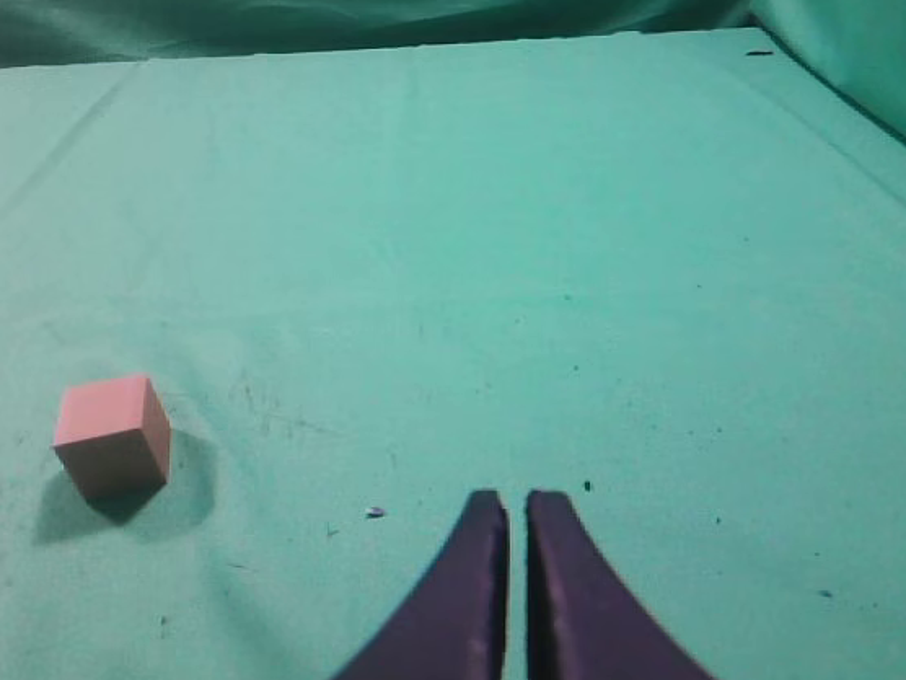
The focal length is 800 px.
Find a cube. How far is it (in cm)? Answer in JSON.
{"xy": [113, 434], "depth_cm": 28.4}
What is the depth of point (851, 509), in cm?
27.9
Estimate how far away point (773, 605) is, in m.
0.25
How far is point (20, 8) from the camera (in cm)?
61.8
